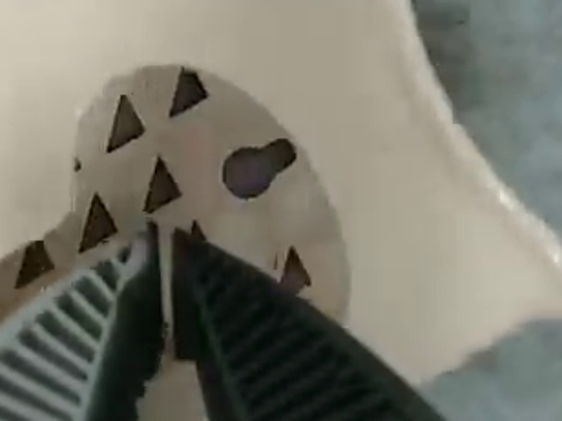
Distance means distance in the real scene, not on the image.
how far is it the spot at pixel (66, 144) to the spot at pixel (258, 383)
About 5.6 centimeters.

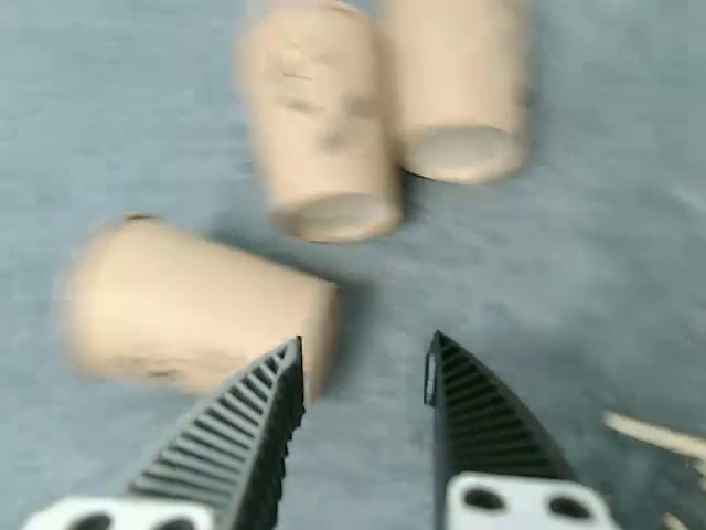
how far is it the spot at pixel (397, 297) to the spot at pixel (392, 156)
About 6.2 centimeters.

